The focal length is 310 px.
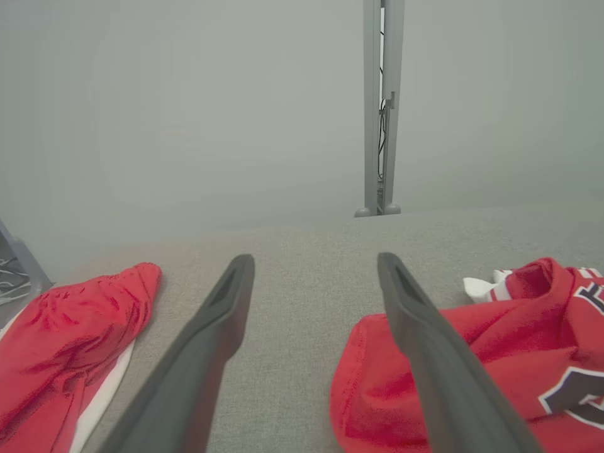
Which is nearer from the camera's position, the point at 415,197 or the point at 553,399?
the point at 553,399

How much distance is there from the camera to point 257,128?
2.259 ft

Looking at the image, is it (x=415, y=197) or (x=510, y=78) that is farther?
(x=415, y=197)

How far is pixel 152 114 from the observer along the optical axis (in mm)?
686

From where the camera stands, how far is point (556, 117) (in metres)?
0.636

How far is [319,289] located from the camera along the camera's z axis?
0.332 m

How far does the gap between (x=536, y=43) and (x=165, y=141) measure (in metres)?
0.797

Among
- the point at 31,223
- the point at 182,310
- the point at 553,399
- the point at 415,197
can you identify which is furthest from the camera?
the point at 31,223

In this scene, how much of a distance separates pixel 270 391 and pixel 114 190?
0.732 meters

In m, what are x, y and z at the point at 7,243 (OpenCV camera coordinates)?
(-0.819, 0.048, 0.875)

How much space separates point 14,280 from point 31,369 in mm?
1174

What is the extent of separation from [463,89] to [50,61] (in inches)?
33.21

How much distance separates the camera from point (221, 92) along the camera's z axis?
656mm

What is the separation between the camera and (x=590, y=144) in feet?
2.154

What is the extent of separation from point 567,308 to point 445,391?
0.195 meters

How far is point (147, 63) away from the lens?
2.091 feet

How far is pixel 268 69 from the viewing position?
2.063ft

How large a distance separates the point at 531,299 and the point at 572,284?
3.2cm

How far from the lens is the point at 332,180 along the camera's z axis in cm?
74.1

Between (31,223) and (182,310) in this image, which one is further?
(31,223)

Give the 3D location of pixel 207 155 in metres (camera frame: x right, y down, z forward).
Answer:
(-0.214, -0.162, 0.725)

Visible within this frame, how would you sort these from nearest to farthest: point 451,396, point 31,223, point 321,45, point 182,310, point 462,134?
point 451,396 → point 182,310 → point 321,45 → point 462,134 → point 31,223

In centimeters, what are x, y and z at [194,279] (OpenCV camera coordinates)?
(-13.1, 6.4, 38.2)
